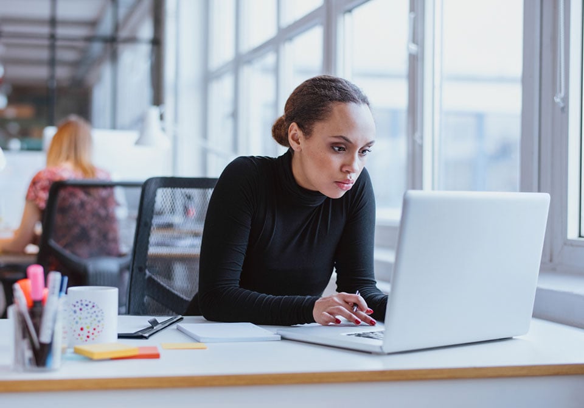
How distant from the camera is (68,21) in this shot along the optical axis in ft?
23.7

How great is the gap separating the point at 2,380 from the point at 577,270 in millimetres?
1455

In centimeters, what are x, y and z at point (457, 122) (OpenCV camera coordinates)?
(61, -30, 265)

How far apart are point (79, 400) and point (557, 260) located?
139 cm

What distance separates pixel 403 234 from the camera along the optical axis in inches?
44.8

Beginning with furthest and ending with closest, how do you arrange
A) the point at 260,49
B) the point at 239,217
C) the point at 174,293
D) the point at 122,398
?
the point at 260,49, the point at 174,293, the point at 239,217, the point at 122,398

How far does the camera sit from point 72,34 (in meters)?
7.22

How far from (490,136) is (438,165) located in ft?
0.85

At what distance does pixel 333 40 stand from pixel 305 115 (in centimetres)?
177

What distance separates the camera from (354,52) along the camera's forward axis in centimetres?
337

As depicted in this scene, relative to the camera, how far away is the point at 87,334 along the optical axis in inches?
46.8

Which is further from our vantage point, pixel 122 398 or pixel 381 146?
pixel 381 146

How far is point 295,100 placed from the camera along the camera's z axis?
68.0 inches

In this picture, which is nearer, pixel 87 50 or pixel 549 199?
pixel 549 199

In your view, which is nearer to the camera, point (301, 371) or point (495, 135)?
point (301, 371)

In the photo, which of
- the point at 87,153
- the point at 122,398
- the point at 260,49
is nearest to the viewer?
the point at 122,398

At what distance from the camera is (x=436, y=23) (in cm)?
261

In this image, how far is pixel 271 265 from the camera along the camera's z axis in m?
1.72

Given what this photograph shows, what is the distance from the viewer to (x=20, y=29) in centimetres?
718

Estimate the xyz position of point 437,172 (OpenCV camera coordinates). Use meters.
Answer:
(0.53, -0.12, 2.65)

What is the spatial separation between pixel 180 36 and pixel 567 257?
16.6ft

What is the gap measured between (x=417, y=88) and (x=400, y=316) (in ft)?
5.28

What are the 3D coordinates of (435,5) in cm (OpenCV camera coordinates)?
(52, -71, 261)
